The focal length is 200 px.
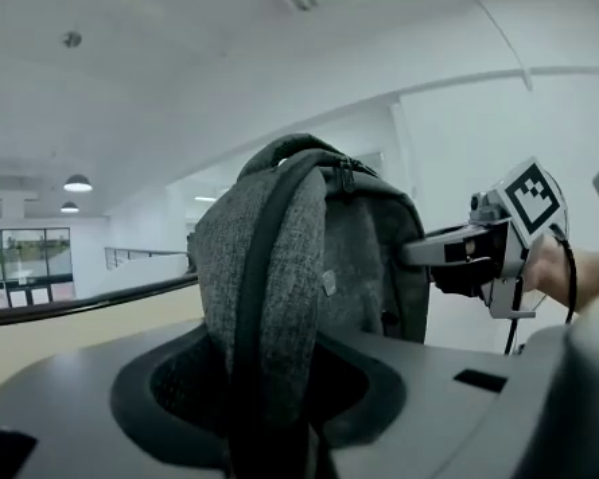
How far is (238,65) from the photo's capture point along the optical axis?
1781 millimetres

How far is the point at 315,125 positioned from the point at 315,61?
0.608 metres

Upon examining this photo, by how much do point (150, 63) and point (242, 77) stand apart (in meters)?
1.380

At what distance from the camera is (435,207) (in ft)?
4.329

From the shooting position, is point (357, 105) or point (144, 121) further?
point (144, 121)

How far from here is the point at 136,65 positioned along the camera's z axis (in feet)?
4.921

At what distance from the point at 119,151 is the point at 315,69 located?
4662mm

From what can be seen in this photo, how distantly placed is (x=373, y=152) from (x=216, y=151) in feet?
7.596

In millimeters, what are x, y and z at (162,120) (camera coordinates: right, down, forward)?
(-2195, -1972, 2480)

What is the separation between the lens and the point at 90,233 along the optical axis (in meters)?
4.067

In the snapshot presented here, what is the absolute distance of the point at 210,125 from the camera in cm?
206.8

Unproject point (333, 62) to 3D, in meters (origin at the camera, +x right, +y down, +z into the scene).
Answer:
(0.369, -1.499, 1.402)

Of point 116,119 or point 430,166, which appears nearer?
point 430,166

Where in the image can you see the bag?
(311, 254)

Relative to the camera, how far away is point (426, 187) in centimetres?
132.9

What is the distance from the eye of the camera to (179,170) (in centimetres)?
242.1

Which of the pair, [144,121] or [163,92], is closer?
[163,92]

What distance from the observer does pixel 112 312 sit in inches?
23.55
